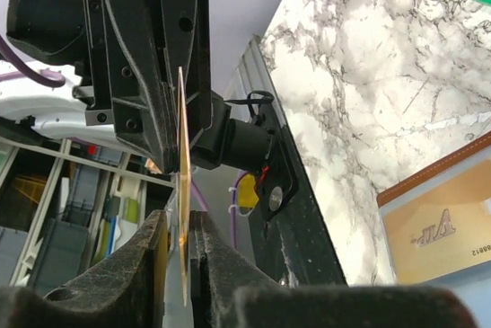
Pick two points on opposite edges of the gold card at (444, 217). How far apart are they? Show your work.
Physical size ≈ 5.3 cm
Opposite edges: (432, 188), (467, 267)
Size in the image = √((467 - 432)² + (267 - 188)²) = 86 px
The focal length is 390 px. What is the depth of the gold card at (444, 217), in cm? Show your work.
Distance = focal length · physical size / size in the image = 390 · 5.3 / 86 = 24.0 cm
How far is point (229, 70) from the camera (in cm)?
77.1
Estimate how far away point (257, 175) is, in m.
0.528
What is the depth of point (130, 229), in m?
2.477
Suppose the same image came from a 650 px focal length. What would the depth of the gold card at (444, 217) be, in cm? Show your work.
Distance = focal length · physical size / size in the image = 650 · 5.3 / 86 = 40.1 cm
